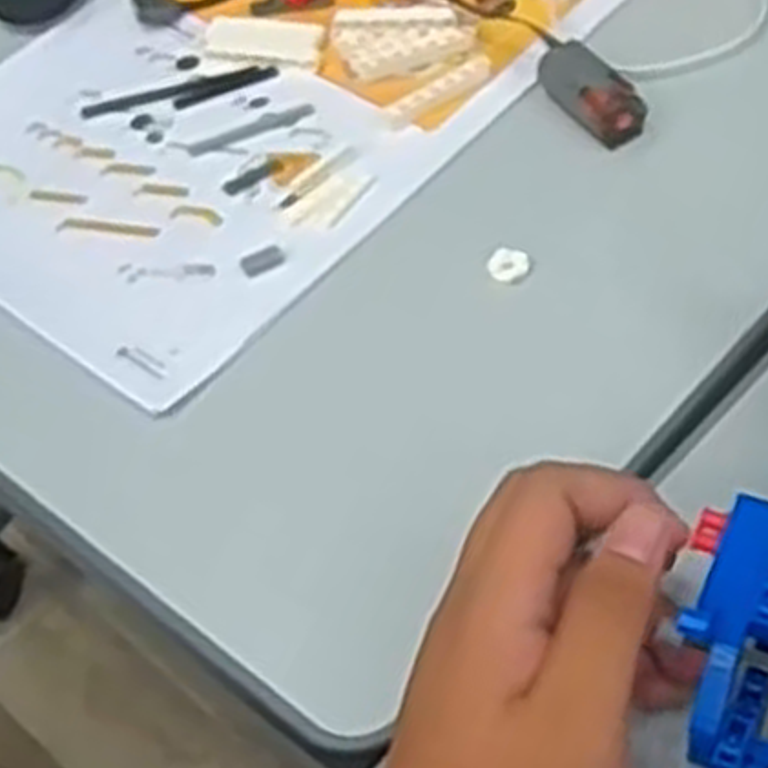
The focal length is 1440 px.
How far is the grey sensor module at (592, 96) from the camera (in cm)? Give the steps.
Endpoints: (545, 50), (640, 134)
Actual size: about 5.3 cm
Size in the image = sqrt((640 - 545)^2 + (134 - 50)^2) = 127 px
Distance = focal length * actual size / size in the image = 1440 * 5.3 / 127 = 60.1 cm
